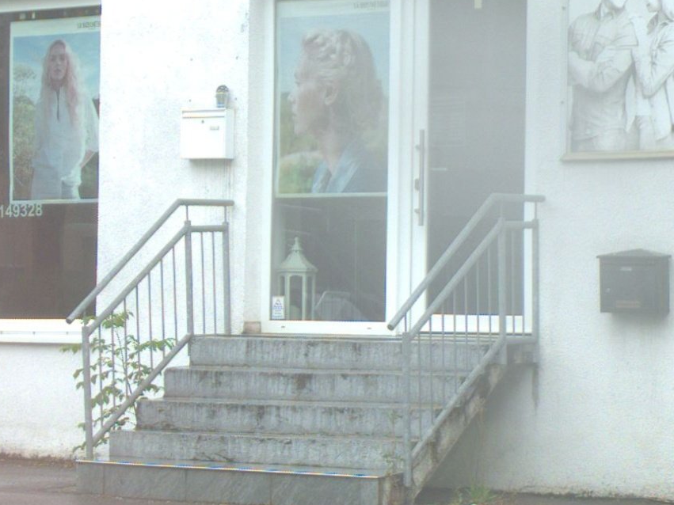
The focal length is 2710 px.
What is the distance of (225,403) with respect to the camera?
16.6m

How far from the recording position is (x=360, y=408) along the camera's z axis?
16.2 meters

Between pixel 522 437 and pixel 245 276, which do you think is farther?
pixel 245 276

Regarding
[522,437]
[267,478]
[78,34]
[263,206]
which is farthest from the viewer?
[78,34]

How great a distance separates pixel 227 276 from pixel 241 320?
0.30 m

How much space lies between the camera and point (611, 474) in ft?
53.1

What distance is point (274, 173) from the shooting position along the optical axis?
17.7m

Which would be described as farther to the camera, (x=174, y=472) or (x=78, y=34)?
(x=78, y=34)

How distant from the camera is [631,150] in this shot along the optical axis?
16.2m

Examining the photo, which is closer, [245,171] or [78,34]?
[245,171]

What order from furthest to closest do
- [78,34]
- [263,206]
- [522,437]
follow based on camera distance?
[78,34]
[263,206]
[522,437]

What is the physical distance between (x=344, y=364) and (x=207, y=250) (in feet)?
5.59

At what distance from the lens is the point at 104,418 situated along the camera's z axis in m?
18.3

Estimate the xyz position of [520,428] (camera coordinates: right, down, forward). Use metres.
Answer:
(1.12, 1.07, 16.53)

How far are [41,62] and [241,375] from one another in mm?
3506

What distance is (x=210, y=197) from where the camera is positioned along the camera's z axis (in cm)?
1790

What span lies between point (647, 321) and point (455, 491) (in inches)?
64.9

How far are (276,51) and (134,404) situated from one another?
2.55 m

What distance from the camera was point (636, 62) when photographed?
1619 cm

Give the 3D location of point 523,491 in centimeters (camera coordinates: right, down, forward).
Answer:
(113, 144, 1649)

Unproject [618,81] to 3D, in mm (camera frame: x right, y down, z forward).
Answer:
(1670, -1008, 16226)

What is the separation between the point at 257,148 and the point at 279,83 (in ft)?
1.46

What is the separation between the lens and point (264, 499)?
15.5m
